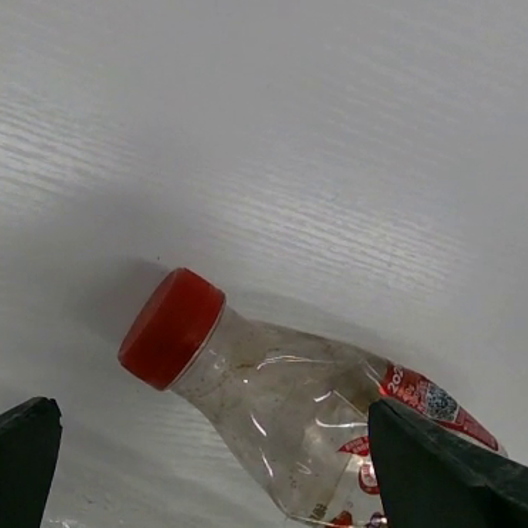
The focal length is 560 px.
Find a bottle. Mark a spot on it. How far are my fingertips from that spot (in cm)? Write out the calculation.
Where the fingertips would meet: at (214, 409), depth ≈ 14.9 cm
Bottle: at (286, 396), depth ≈ 18.8 cm
Ahead = object depth − fingertip depth = 18.8 − 14.9 = 3.9 cm
Right of the fingertips ≈ 2.3 cm
Down from the fingertips ≈ 0.0 cm
Straight-line distance = √(ahead² + right² + down²) = √(3.9² + 2.3² + 0.0²) = 4.5 cm
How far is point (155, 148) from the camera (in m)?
0.191
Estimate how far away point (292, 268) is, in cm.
21.4
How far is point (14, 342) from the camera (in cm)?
19.2
